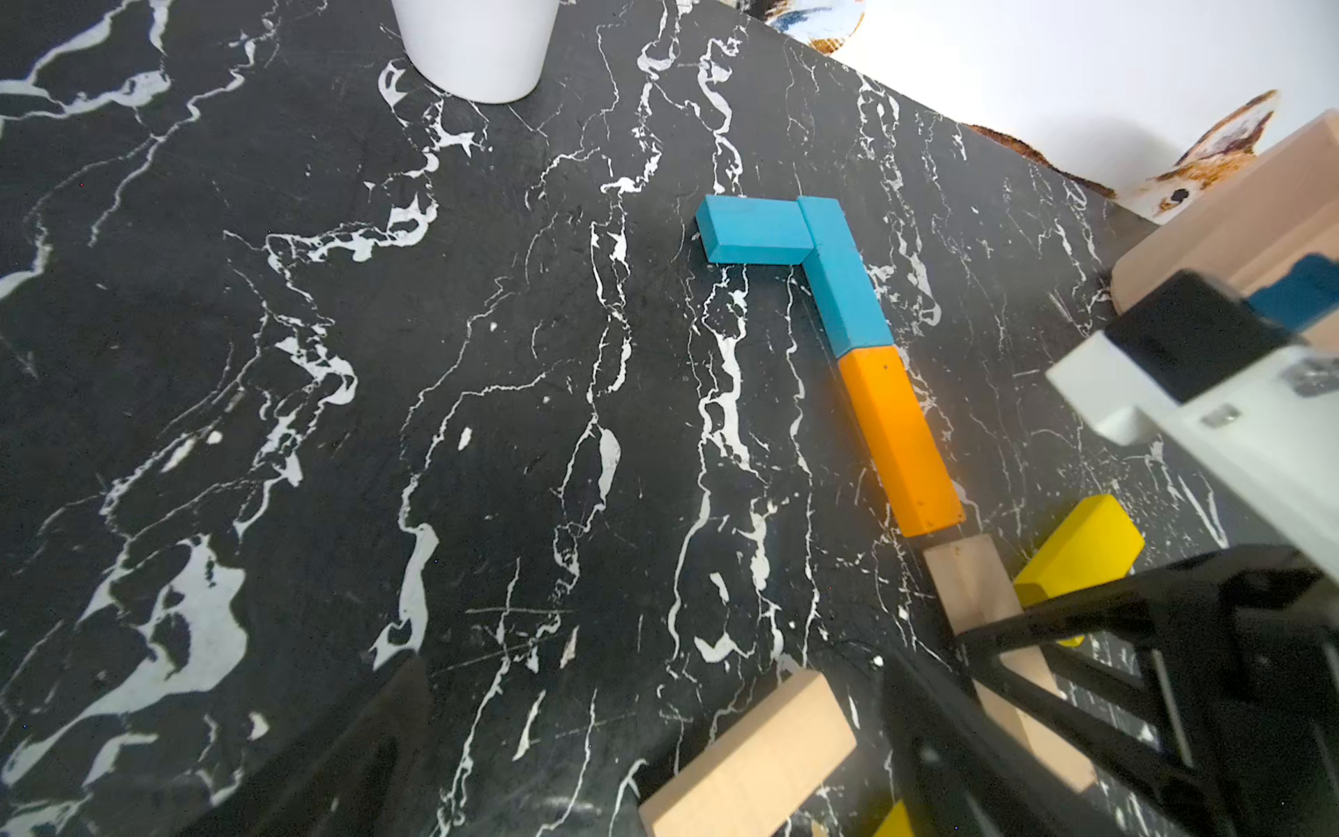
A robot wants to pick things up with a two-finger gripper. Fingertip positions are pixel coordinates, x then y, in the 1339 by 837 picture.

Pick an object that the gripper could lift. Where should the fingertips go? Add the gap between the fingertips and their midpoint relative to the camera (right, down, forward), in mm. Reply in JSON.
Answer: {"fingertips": [[796, 354], [920, 377]], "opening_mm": 78, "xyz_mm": [107, -20, 245]}

